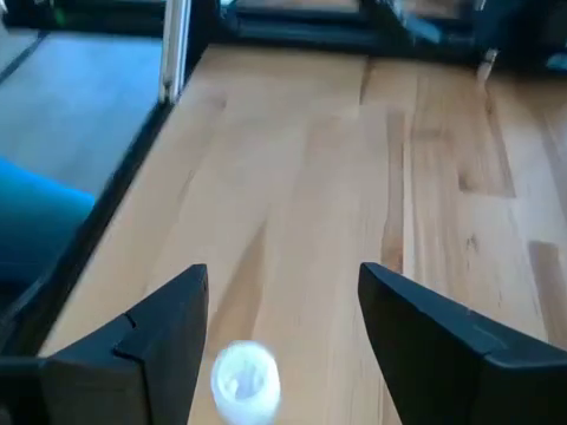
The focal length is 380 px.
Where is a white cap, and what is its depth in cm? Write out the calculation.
Location: (243, 373)
Edges: (210, 383), (279, 383)
Size in the image = 279 - 210 = 69 px
Actual size ~ 3.2 cm
Depth = focal length * actual size / size in the image = 380 * 3.2 / 69 = 17.6 cm
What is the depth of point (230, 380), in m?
0.173
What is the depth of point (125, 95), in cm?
181.6
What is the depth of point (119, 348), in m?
0.060
